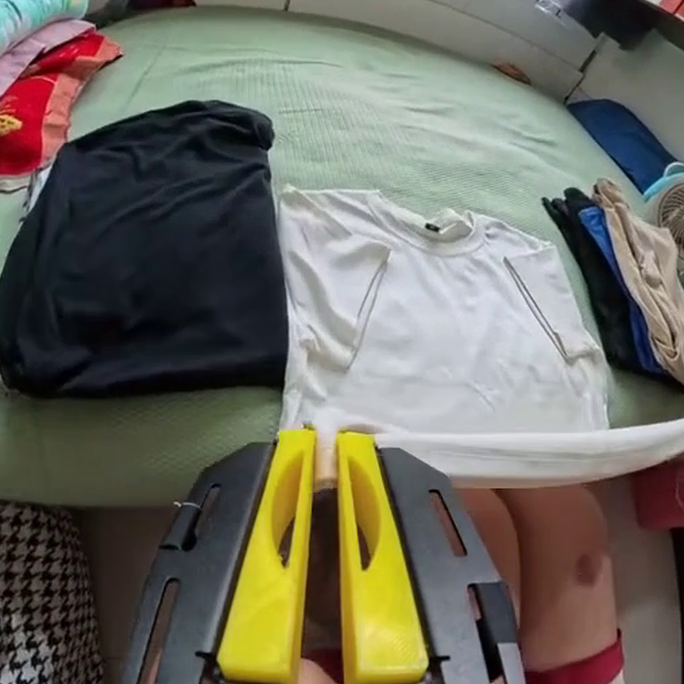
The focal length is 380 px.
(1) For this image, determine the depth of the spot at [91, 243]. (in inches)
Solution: The spot at [91, 243] sits about 13.8 inches away.
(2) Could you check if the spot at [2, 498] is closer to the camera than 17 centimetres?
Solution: No
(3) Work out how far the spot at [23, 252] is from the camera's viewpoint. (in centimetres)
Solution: Depth: 31.0 centimetres.
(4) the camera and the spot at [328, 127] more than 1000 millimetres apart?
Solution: No
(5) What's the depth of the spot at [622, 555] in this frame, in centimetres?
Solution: Its depth is about 92.8 centimetres.
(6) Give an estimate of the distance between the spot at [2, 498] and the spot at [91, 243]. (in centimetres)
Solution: Estimated: 29.0 centimetres.
